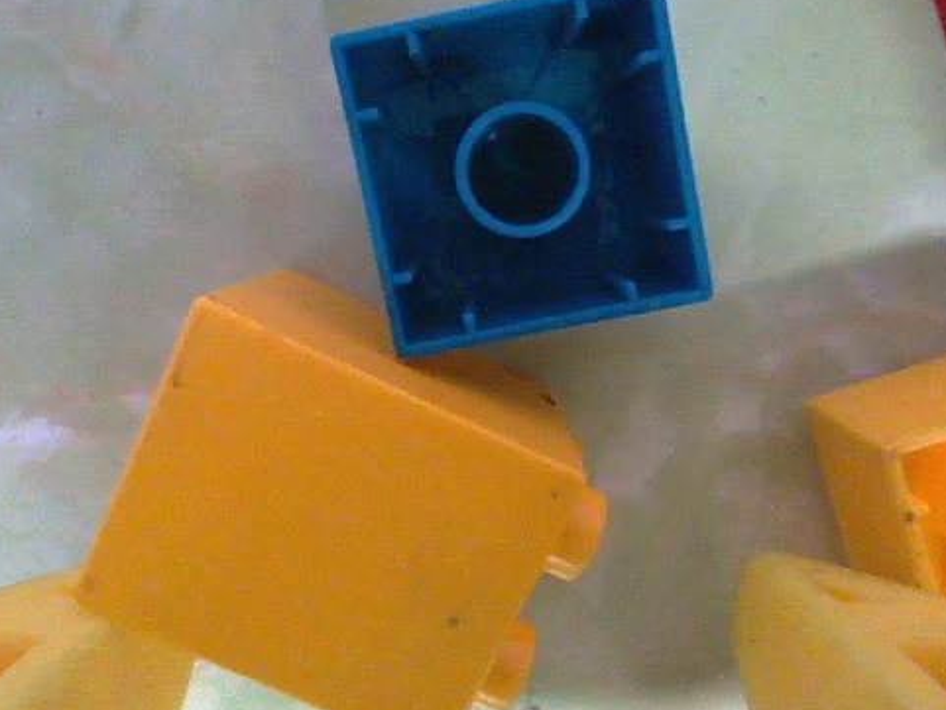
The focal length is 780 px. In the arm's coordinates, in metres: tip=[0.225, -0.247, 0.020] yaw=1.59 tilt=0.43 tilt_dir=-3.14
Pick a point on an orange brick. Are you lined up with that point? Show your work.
Orange brick: at (329, 508)
Where the gripper would land: (465, 541)
Offset right in the picture ≈ -0.012 m
Offset up in the picture ≈ 0.014 m
Picture right, in the arm's axes = (cos(yaw), sin(yaw)) = (cos(1.59), sin(1.59)) = (-0.019, 1.000)
Picture up, in the arm's axes = (-sin(yaw), cos(yaw)) = (-1.000, -0.019)
Move = offset right · picture right + offset up · picture up = -0.012 · (-0.019, 1.000) + 0.014 · (-1.000, -0.019) = (-0.014, -0.012) m
Target = tip + move = (0.225, -0.247) + (-0.014, -0.012) = (0.211, -0.259) m
Length of the move = √((-0.014)² + (-0.012)²) = 0.018 m
Lined up (within 0.02 m)? 0.018 < 0.02, so yes
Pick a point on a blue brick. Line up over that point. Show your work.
Blue brick: at (520, 164)
Where the gripper would land: (465, 541)
Offset right in the picture ≈ 0.006 m
Offset up in the picture ≈ 0.046 m
Picture right, in the arm's axes = (cos(yaw), sin(yaw)) = (cos(1.59), sin(1.59)) = (-0.019, 1.000)
Picture up, in the arm's axes = (-sin(yaw), cos(yaw)) = (-1.000, -0.019)
Move = offset right · picture right + offset up · picture up = 0.006 · (-0.019, 1.000) + 0.046 · (-1.000, -0.019) = (-0.046, 0.005) m
Target = tip + move = (0.225, -0.247) + (-0.046, 0.005) = (0.179, -0.242) m
Length of the move = √((-0.046)² + 0.005²) = 0.046 m
Lined up before the move (within 0.02 m)? 0.046 ≥ 0.02, so no
